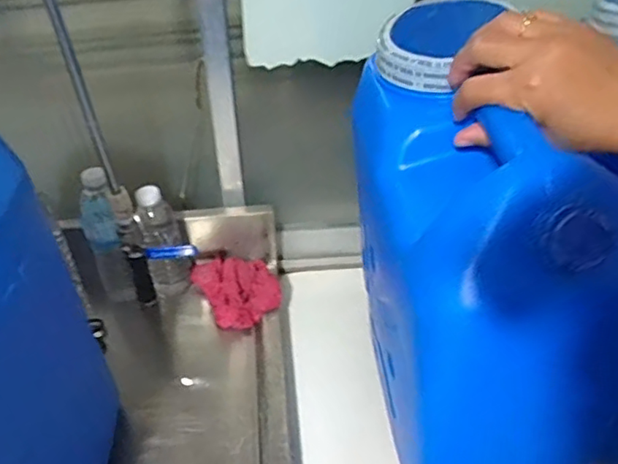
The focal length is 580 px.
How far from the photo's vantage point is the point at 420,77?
1.597 ft

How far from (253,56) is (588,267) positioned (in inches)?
20.65

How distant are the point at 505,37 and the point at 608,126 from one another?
8.7cm

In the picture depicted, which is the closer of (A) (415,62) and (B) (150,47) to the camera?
(A) (415,62)

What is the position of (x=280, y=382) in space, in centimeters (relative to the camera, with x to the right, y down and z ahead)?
(-3.9, 19.4, 72.9)

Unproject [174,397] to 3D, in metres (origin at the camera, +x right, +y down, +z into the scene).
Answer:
(-0.171, 0.208, 0.698)

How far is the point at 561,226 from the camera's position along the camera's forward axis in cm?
33.1

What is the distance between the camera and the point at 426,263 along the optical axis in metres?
0.392

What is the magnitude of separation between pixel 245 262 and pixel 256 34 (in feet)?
0.999

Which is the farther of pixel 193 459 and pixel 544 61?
pixel 193 459

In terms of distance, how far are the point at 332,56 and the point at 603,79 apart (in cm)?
41.5

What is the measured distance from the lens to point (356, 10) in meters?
0.732

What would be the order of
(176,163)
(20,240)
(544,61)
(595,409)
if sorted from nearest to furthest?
1. (544,61)
2. (20,240)
3. (595,409)
4. (176,163)

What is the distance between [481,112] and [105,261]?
1.836ft

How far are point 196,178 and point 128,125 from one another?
0.128 m

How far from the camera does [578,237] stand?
33.9 cm

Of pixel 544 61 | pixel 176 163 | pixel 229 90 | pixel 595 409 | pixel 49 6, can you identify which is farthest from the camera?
pixel 176 163

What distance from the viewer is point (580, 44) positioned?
396mm

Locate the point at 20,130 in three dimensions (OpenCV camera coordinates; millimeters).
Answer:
(-536, -187, 1038)

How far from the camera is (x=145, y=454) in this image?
2.048ft

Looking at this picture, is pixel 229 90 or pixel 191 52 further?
pixel 191 52

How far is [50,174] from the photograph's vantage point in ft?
3.496

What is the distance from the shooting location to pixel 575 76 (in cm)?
39.5
